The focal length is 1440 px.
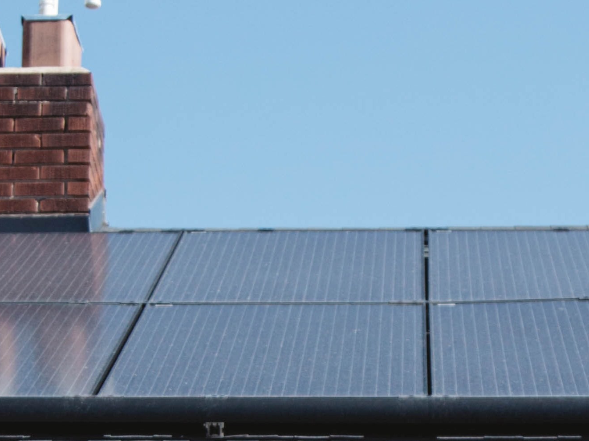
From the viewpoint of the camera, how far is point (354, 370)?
6.10 meters

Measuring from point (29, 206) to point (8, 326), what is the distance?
7.12 ft

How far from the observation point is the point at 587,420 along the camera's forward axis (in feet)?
19.0

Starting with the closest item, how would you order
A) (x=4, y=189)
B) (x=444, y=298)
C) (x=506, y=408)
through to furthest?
(x=506, y=408), (x=444, y=298), (x=4, y=189)

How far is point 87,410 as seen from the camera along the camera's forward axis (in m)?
5.91

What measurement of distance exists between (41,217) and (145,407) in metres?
3.12

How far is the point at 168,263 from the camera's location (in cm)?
768

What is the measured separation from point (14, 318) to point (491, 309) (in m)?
2.25

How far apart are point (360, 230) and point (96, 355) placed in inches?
95.8

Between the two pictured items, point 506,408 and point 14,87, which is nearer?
point 506,408

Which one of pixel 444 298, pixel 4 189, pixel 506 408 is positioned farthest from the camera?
pixel 4 189

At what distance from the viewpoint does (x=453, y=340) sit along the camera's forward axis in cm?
639

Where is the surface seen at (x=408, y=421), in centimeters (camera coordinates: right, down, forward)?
(47, 82, 585)

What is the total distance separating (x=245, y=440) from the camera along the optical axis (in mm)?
5923

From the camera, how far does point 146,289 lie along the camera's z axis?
719 centimetres

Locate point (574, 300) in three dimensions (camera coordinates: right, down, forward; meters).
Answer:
(1.35, 0.39, 6.88)

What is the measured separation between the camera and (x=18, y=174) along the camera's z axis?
29.0 ft

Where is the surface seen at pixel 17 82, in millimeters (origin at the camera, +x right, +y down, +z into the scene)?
(-1703, -851, 8993)

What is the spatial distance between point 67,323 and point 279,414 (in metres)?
1.36

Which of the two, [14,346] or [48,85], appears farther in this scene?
[48,85]

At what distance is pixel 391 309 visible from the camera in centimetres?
680

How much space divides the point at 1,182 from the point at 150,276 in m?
1.84

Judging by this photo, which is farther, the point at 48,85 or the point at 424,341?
the point at 48,85
